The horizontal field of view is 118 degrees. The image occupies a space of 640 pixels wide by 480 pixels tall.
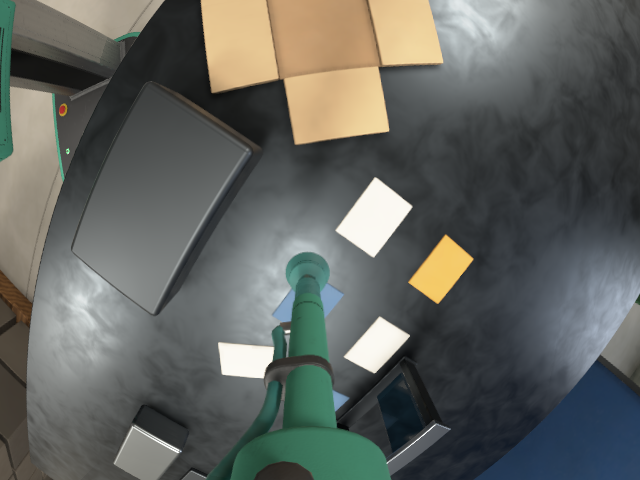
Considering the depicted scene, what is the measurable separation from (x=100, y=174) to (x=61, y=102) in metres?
1.022

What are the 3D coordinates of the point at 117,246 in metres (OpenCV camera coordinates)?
(-0.217, 0.007, 0.286)

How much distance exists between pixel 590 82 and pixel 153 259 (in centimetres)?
68.1

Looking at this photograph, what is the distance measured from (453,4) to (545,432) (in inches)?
90.15

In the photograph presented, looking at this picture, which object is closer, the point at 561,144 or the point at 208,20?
the point at 208,20

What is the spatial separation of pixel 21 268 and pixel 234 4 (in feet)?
6.385

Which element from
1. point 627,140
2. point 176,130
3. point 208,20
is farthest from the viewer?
point 627,140

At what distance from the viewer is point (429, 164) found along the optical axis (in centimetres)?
35.8

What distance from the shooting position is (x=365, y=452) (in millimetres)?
63

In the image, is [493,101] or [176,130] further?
[493,101]

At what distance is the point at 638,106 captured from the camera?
0.336 metres

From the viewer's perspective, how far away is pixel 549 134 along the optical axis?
0.351 m

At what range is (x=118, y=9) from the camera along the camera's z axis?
934 millimetres

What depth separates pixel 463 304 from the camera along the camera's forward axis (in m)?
0.411

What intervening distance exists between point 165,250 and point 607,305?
2.555 feet

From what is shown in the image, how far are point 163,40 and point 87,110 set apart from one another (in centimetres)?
84.8

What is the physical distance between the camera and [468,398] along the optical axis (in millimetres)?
465

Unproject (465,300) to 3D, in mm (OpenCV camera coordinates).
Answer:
(210, 87, 409)

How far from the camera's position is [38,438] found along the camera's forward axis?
490 millimetres

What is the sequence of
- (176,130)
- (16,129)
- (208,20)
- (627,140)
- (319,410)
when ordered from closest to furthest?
(319,410) → (176,130) → (208,20) → (627,140) → (16,129)

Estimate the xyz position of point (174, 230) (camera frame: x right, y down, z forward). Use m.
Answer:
(-0.144, -0.009, 0.285)

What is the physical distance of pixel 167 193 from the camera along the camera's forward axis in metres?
0.275

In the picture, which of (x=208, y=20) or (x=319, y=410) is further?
(x=208, y=20)
